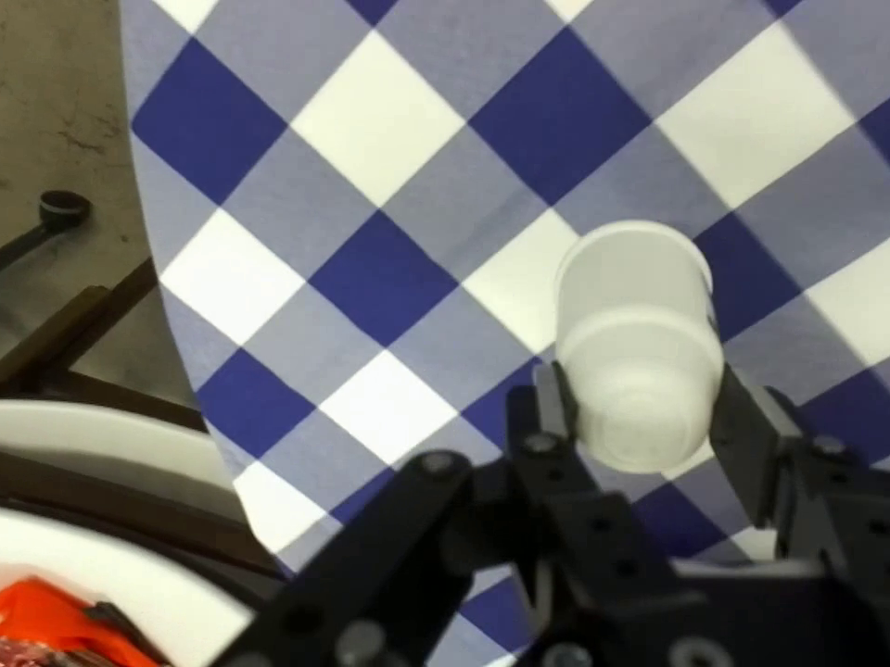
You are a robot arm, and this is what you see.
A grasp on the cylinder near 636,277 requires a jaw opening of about 0.04m.
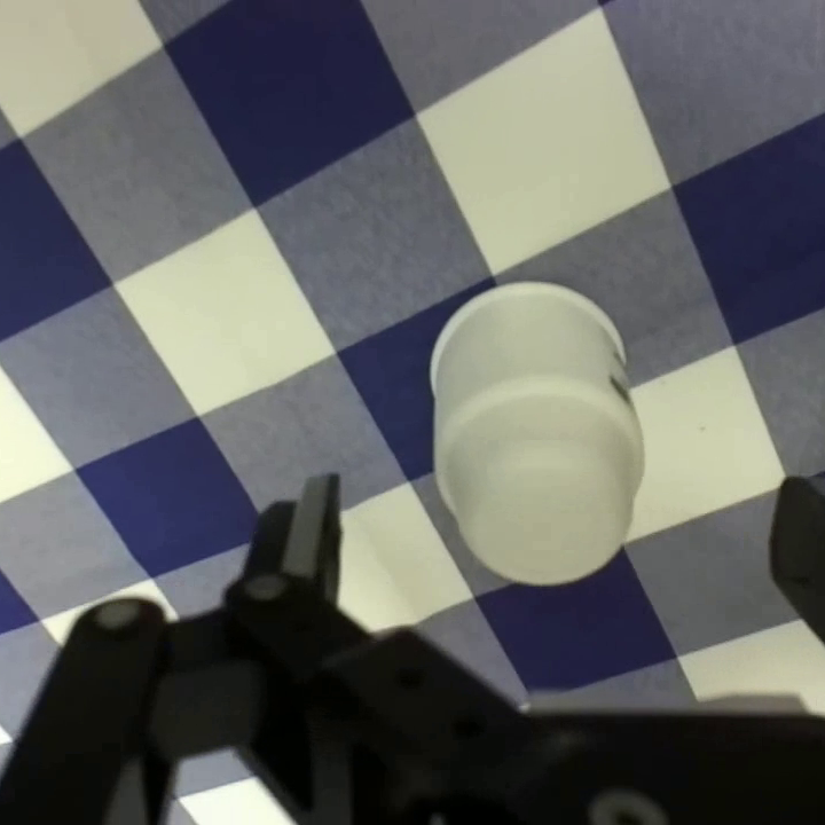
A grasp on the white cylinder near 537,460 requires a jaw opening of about 0.04m.
